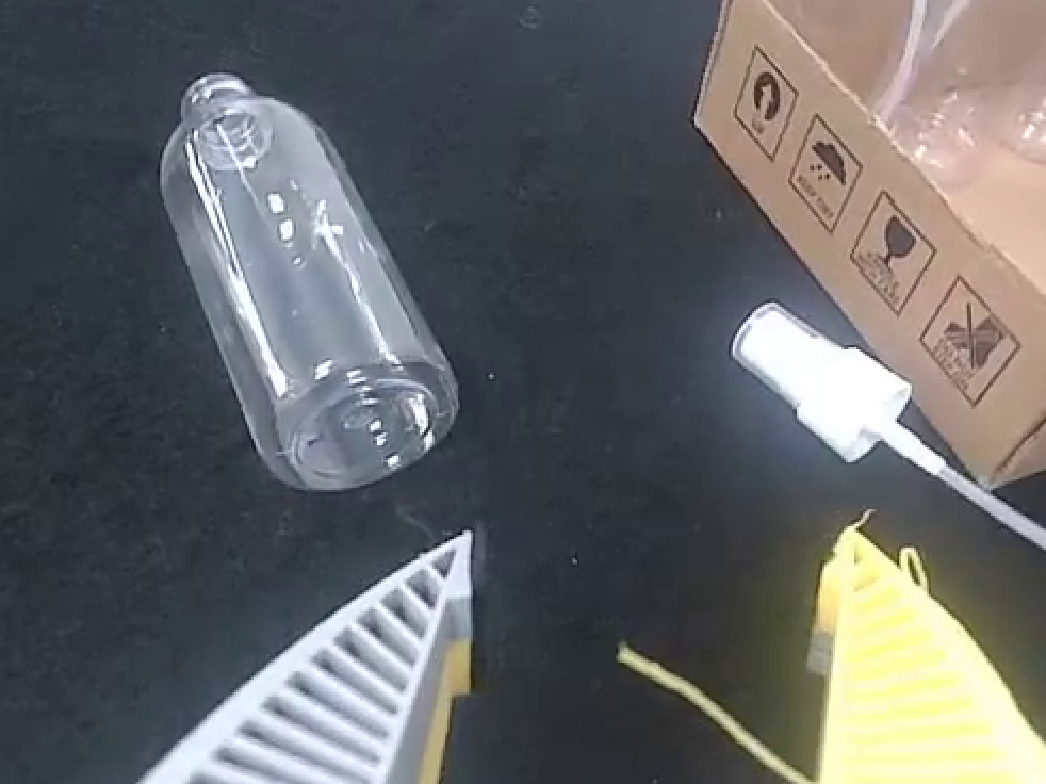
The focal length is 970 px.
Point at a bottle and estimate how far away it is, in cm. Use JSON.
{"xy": [309, 292], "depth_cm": 20.3}
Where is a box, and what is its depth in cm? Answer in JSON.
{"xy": [872, 248], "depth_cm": 25.4}
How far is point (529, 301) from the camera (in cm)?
26.0
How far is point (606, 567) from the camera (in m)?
0.21
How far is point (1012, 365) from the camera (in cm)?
21.9
